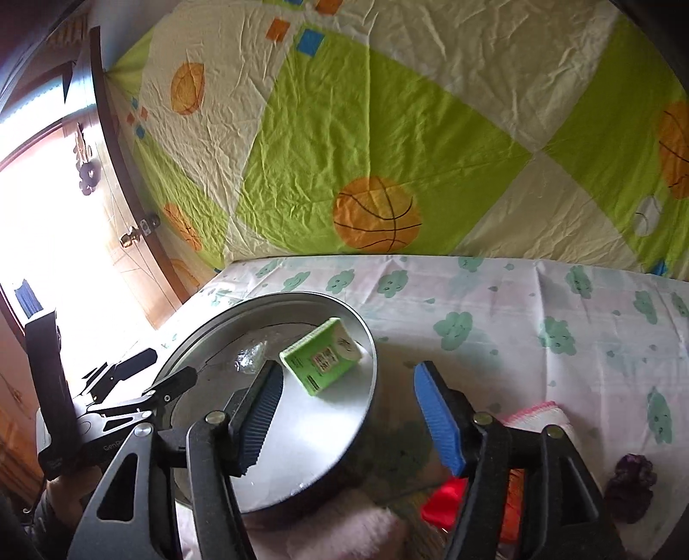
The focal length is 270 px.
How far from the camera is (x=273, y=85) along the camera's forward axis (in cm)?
29.3

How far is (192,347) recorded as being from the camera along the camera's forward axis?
1.006 feet

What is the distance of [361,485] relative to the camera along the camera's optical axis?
6.83 inches

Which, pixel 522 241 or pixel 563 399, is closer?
pixel 563 399

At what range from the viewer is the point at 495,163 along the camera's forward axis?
265mm

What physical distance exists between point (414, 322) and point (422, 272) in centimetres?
11.0

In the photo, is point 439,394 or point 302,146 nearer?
point 439,394

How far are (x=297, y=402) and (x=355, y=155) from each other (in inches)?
12.65

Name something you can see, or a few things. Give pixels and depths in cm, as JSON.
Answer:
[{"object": "cloud-patterned tablecloth", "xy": [517, 310], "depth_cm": 27.1}]

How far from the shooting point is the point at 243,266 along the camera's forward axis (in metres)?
0.626

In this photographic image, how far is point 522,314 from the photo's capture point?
26.4 centimetres

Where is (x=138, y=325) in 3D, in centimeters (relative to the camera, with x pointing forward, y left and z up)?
(133.9, 138.7, -19.3)

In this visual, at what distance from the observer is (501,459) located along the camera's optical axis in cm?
5.3

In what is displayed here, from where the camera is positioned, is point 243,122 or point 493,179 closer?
point 493,179

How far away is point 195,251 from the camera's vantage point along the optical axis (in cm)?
71.1

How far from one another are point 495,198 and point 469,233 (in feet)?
0.239

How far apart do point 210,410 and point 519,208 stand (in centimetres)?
48.4

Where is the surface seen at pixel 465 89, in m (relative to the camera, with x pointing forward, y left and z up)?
(0.215, -0.138, 0.242)
